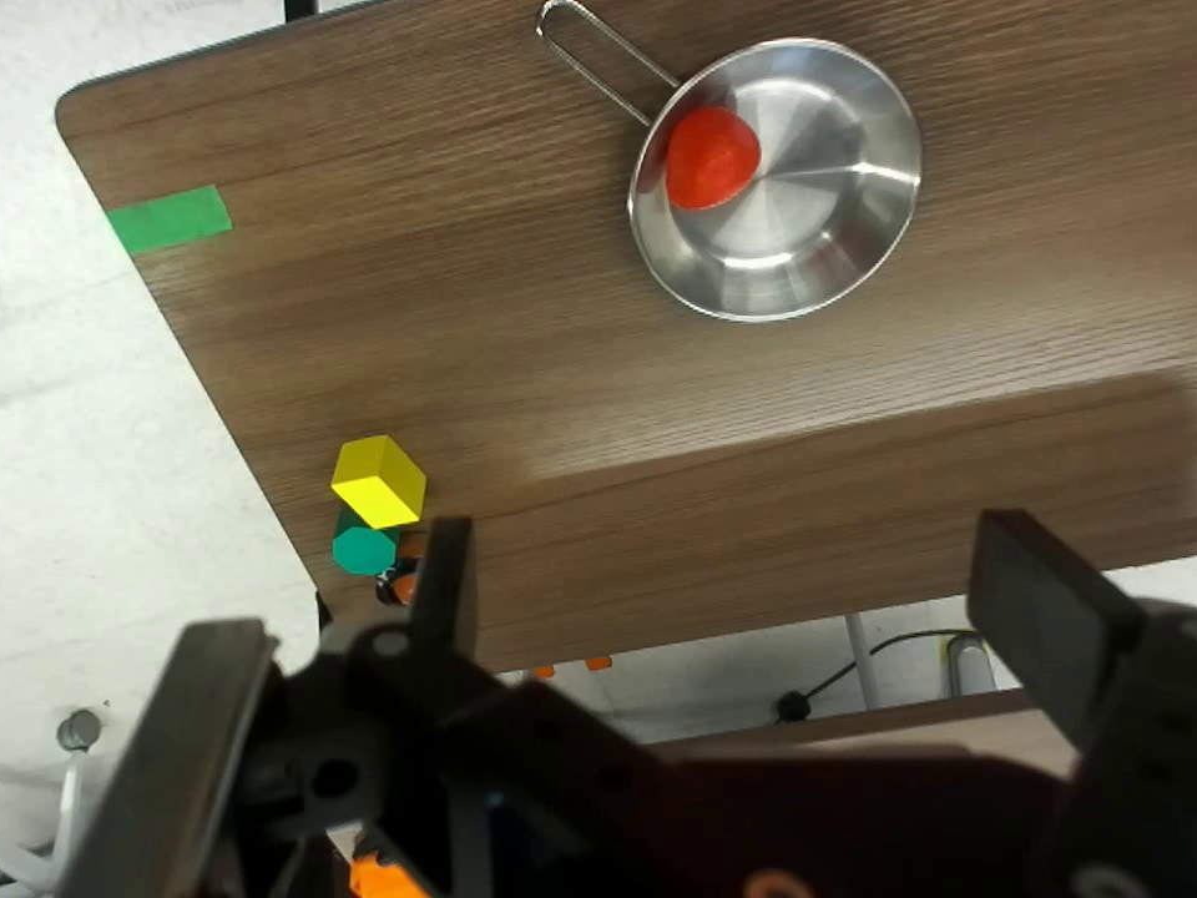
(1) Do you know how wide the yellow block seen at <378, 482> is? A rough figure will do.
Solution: Best guess: 4 centimeters.
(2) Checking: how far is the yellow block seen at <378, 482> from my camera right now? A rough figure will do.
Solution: Approximately 51 centimeters.
